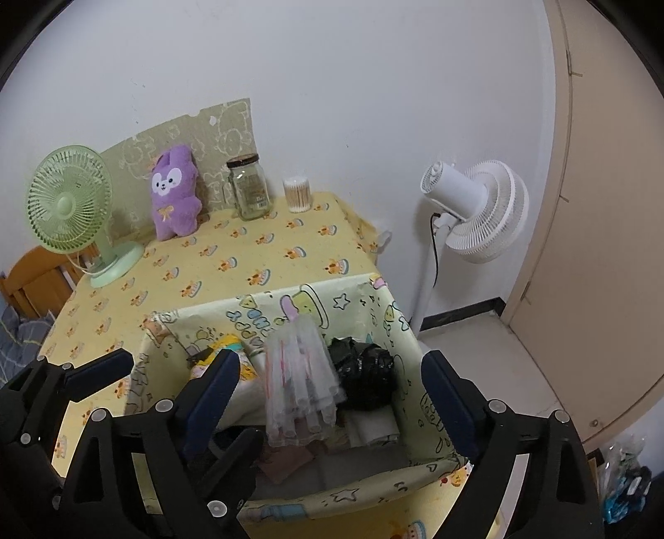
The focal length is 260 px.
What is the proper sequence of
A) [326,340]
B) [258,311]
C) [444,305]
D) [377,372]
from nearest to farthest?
[377,372], [258,311], [326,340], [444,305]

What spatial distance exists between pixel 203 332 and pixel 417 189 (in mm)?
699

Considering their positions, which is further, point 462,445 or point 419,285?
point 419,285

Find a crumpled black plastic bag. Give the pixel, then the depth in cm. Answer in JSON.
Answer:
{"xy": [367, 375], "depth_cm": 15.6}

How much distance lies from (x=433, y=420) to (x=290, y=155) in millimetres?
628

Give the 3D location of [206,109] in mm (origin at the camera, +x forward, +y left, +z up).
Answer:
(454, 296, 420)

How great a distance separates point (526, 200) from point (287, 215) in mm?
566

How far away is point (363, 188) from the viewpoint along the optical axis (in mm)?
670

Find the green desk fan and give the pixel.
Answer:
(69, 205)

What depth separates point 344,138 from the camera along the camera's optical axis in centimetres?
57.4

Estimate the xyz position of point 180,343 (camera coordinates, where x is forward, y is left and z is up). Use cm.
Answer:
(19.5, 13.3, -5.2)

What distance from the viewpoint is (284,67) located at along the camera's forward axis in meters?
0.432

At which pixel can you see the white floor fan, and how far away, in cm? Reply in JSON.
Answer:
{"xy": [477, 212], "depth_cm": 53.4}

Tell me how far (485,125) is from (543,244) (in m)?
0.567

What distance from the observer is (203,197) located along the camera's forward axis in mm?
593

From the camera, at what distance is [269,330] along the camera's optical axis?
207 mm

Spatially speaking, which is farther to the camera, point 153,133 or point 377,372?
point 153,133

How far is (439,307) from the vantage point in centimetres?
107.8

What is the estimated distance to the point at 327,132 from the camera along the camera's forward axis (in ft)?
1.828

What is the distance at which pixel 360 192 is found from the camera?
2.214 feet
